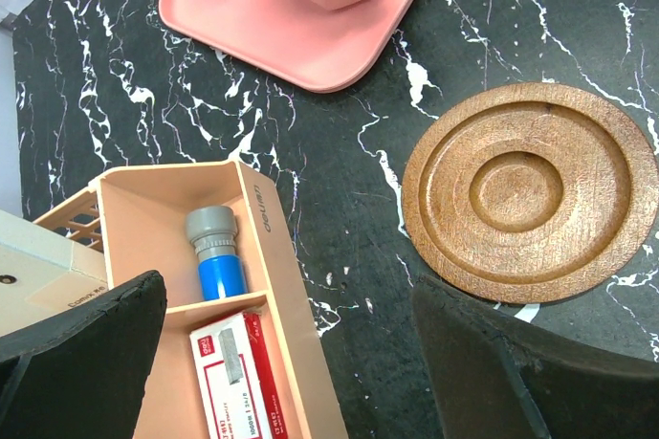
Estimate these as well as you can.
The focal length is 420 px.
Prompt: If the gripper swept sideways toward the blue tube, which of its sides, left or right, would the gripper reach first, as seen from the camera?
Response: Right.

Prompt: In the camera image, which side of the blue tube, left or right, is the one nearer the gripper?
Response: Right.

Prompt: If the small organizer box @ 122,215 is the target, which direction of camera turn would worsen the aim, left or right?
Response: Right.

